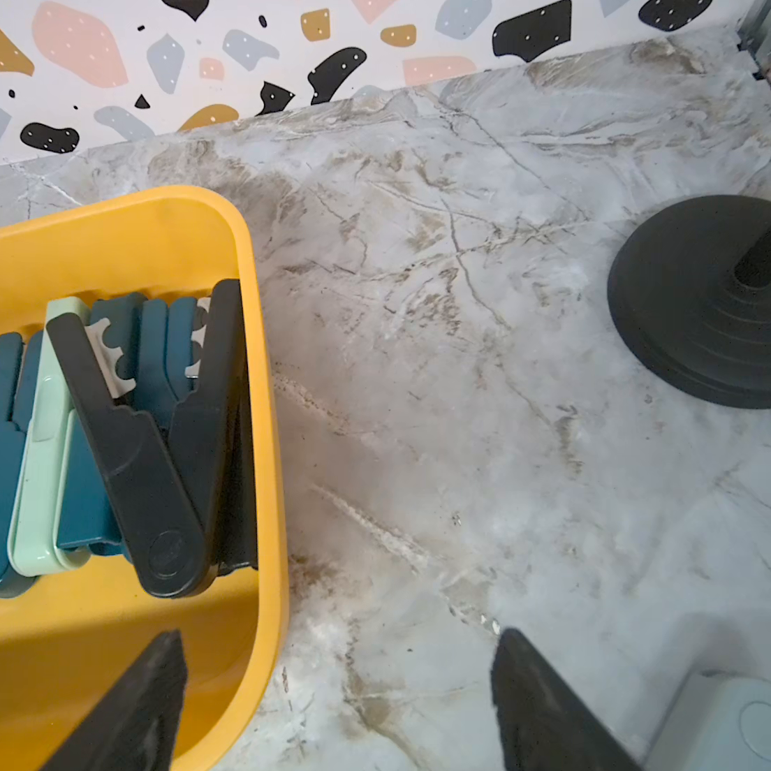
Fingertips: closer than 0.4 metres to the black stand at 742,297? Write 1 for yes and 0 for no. 1
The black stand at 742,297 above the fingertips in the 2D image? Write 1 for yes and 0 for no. 1
